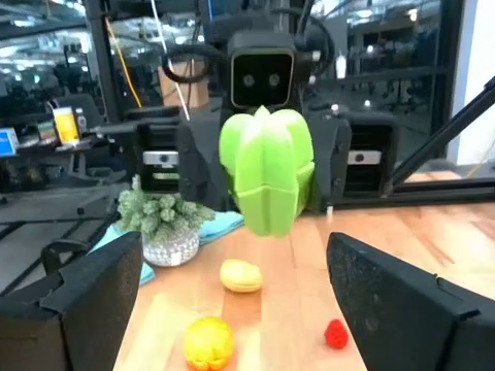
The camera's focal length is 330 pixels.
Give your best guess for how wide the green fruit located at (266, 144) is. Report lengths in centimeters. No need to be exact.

About 5 centimeters across.

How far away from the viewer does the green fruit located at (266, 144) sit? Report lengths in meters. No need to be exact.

Approximately 0.17 meters.

